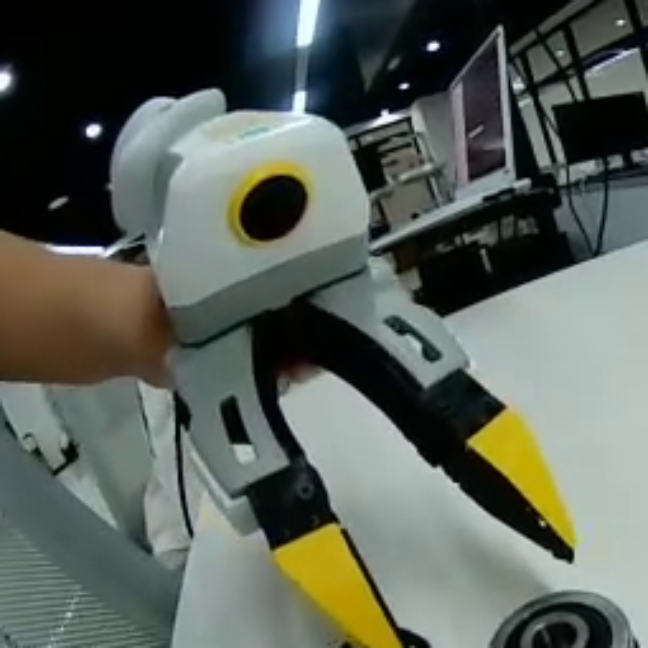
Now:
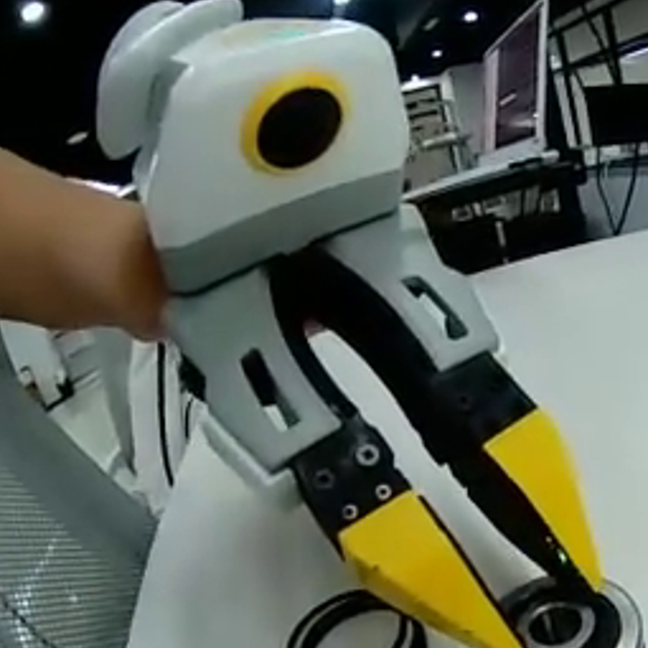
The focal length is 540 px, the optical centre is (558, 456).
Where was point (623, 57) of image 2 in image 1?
[588, 70]
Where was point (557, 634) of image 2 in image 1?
[556, 646]
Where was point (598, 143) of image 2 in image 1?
[572, 160]
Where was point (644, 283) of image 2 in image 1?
[625, 302]
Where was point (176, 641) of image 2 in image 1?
out of view
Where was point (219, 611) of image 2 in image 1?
out of view
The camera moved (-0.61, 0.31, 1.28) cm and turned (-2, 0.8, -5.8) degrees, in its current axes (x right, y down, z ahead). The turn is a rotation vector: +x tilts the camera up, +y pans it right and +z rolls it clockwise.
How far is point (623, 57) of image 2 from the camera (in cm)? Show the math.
Same point in image 1: (588, 70)
Lens distortion: too large to triangulate
Depth by eye: about 316.2 cm
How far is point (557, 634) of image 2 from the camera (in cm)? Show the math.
Same point in image 1: (556, 646)
Lens distortion: too large to triangulate
Depth by eye: about 12.9 cm
